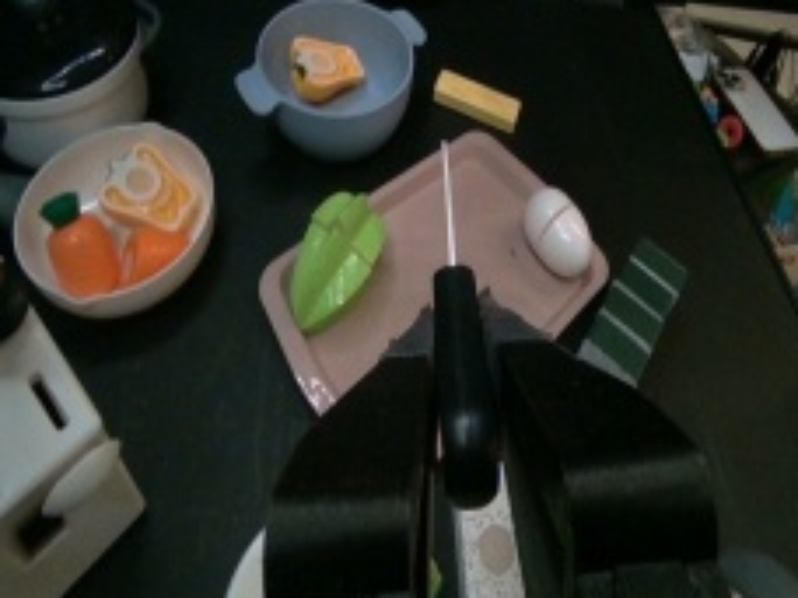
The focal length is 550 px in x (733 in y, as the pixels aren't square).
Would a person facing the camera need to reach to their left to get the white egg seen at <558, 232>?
Yes
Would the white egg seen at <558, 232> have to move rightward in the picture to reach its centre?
No
